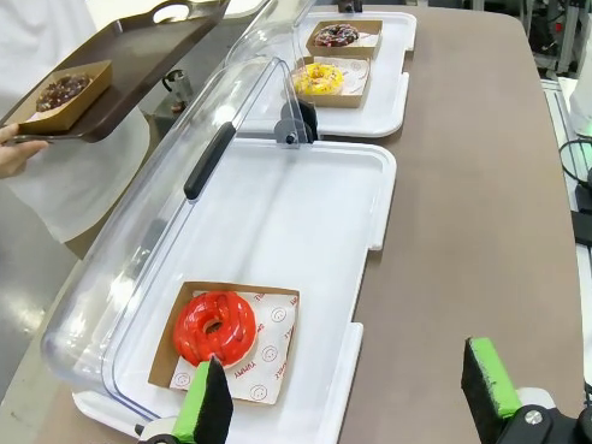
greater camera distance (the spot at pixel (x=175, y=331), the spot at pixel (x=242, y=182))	the spot at pixel (x=242, y=182)
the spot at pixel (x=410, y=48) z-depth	78.2 centimetres
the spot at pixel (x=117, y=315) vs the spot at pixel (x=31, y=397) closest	the spot at pixel (x=117, y=315)
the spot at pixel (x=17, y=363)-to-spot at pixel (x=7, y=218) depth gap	61.4 centimetres
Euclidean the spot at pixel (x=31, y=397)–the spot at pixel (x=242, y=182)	136.7 centimetres
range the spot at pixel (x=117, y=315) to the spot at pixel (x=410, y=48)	72.3 centimetres
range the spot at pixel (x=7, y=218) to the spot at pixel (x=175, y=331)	222.0 centimetres
